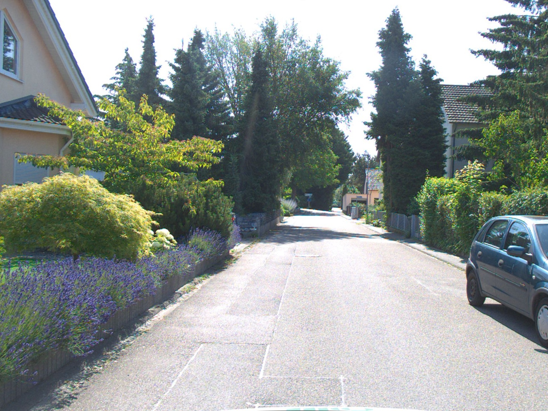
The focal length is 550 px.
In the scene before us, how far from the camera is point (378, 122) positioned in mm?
32028

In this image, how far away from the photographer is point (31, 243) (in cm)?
683

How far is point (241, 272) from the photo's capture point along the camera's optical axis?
11500mm

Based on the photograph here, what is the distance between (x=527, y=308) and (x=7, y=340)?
5762 millimetres

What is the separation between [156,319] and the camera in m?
7.08

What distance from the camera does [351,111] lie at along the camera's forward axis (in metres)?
35.0

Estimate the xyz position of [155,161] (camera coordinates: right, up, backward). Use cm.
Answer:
(-293, 105, -1385)

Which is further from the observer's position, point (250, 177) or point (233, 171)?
point (250, 177)

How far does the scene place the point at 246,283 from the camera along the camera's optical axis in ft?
32.4

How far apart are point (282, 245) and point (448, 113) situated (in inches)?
854

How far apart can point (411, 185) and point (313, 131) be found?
676 centimetres

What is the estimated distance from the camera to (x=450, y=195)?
1912 cm

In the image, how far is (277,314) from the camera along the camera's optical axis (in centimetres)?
735

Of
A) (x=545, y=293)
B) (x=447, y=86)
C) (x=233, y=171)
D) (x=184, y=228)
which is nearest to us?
(x=545, y=293)

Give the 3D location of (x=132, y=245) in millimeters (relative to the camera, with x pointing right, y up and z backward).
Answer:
(-2076, -564, -8232)

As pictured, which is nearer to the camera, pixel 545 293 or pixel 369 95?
pixel 545 293

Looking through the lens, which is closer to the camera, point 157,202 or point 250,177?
point 157,202

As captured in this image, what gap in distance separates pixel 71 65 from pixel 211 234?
24.3 feet

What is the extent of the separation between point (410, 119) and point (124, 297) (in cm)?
2687

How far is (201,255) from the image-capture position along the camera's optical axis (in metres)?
10.7

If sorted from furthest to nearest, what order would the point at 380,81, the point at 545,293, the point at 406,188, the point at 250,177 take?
the point at 380,81, the point at 406,188, the point at 250,177, the point at 545,293

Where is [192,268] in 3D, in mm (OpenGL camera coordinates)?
(-1431, -1069, -9884)

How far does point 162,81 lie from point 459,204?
1488cm
